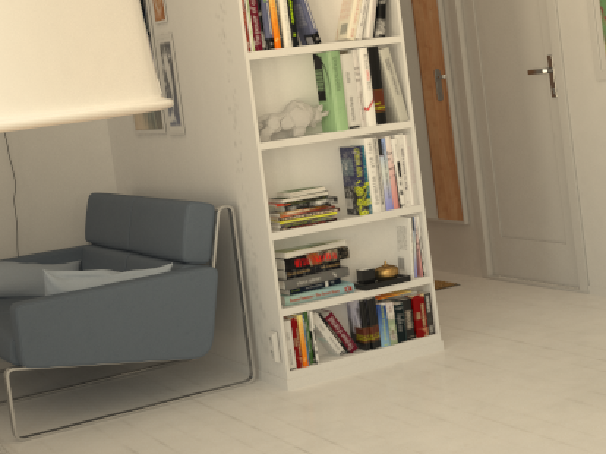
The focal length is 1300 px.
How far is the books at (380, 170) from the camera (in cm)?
545.2
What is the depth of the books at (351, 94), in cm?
537.4
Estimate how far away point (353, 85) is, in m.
5.401
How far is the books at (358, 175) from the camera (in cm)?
539.9
